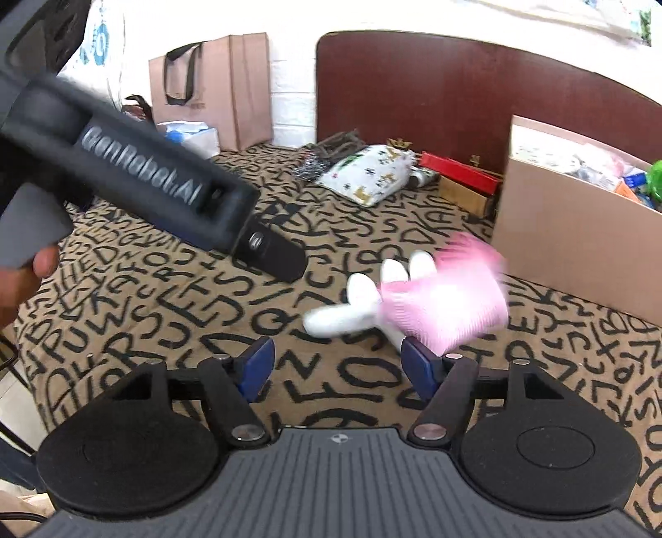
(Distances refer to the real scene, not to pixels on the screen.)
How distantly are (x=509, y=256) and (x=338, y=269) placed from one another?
0.168 m

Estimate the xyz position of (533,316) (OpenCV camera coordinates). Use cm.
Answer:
(17.0, 4.1, 23.0)

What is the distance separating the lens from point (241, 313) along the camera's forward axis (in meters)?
0.236

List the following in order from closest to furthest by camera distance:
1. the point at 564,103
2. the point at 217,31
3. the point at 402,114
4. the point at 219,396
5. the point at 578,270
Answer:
the point at 219,396 → the point at 578,270 → the point at 564,103 → the point at 402,114 → the point at 217,31

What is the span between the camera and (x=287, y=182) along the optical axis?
1.448 feet

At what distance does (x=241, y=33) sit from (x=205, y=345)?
0.709 metres

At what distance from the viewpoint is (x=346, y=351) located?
20.8 centimetres

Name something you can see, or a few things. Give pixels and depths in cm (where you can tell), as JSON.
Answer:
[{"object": "glove", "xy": [413, 298]}, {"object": "paper bag", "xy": [215, 86], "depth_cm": 51.6}]

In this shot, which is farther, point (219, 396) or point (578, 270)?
point (578, 270)

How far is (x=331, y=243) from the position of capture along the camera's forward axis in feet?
1.028

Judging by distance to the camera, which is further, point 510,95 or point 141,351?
point 510,95

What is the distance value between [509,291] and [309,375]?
195 millimetres

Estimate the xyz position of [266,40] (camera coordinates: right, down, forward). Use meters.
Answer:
(-0.159, -0.495, 0.520)

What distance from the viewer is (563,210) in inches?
8.38

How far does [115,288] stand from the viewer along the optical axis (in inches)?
9.99

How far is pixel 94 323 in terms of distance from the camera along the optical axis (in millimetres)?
215

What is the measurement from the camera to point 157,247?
31.5 cm

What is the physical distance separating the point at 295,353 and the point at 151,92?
78.8 cm
